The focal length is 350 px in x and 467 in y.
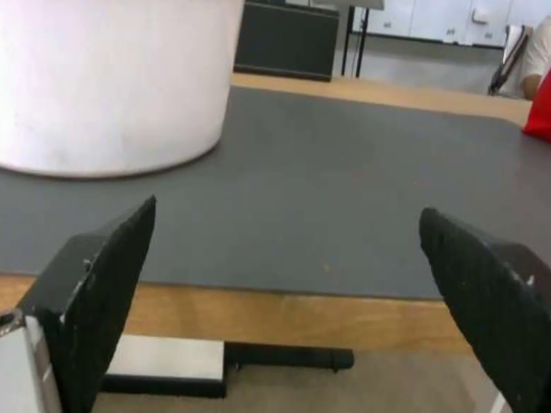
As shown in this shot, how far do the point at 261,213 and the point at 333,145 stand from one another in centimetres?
14.9

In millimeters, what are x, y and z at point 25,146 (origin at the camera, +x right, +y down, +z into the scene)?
(-148, -27, 198)

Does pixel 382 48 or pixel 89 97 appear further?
pixel 382 48

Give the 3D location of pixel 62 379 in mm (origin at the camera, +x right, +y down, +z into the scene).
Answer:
(-48, 30, 75)

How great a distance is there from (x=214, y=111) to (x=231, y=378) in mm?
1029

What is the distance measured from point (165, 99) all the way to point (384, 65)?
3.07 m

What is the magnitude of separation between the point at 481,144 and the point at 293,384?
0.94 metres

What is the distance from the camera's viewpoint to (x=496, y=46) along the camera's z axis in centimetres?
290.7

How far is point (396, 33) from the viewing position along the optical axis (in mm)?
2792

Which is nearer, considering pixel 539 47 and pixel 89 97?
pixel 89 97

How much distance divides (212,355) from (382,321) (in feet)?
3.37

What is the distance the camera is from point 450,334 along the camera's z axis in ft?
0.55

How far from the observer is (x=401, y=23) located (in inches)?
109.11

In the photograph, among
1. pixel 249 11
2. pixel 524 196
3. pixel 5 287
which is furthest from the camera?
pixel 249 11

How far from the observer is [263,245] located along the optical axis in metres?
0.18

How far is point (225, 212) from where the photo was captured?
20.4 cm

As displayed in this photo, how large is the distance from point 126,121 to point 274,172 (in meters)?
0.11

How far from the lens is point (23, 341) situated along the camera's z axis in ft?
0.22

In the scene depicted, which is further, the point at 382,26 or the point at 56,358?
the point at 382,26

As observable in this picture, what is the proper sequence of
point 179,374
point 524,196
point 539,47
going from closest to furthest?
point 524,196
point 179,374
point 539,47

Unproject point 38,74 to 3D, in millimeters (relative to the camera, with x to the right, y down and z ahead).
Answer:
(-127, -53, 179)

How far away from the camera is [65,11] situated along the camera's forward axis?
0.17 meters

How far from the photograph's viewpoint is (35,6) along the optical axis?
165 mm
